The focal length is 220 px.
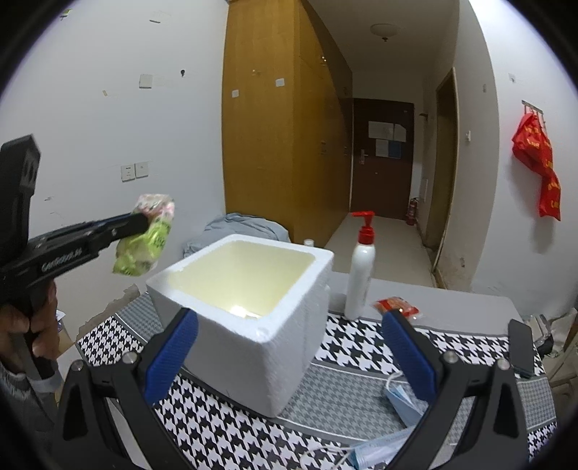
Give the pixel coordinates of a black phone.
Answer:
[520, 347]

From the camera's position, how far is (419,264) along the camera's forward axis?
2.086 metres

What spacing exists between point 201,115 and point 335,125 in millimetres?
1553

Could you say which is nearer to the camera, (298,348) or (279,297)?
(298,348)

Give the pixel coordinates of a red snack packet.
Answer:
(397,307)

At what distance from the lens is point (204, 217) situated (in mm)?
1514

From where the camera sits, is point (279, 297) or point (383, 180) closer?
point (279, 297)

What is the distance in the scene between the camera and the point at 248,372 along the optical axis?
178mm

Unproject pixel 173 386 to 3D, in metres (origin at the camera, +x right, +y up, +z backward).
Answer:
(-0.172, -0.208, -0.246)

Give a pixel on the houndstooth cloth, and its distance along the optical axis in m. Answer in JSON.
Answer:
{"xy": [202, 426], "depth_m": 0.196}

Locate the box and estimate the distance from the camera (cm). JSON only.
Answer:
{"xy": [252, 325], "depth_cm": 16.7}

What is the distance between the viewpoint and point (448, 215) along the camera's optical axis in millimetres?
1680

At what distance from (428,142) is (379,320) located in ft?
10.344

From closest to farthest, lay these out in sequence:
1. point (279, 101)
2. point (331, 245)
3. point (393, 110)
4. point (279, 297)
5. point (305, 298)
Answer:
1. point (305, 298)
2. point (279, 297)
3. point (279, 101)
4. point (331, 245)
5. point (393, 110)

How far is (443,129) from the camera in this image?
72.51 inches

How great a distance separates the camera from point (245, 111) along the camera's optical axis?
1.338m

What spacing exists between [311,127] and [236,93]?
638 mm

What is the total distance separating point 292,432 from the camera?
0.199 m

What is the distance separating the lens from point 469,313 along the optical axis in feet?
1.175

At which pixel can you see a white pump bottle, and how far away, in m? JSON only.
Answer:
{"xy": [359, 274], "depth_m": 0.352}

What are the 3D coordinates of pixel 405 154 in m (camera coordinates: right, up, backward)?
(1.919, 1.502, -3.065)

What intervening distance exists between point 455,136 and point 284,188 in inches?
77.07
